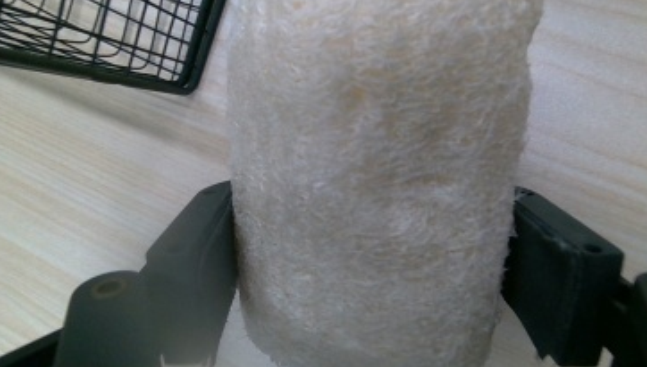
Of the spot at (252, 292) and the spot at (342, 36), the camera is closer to the spot at (342, 36).
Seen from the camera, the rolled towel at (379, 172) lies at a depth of 6.3 cm.
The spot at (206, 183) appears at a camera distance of 14.7 cm.
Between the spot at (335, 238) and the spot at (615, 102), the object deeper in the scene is the spot at (615, 102).
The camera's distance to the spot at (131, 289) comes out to 6.4 cm.
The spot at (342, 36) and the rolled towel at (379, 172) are 2.2 cm apart.
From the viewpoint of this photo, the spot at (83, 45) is 15.3 cm away.
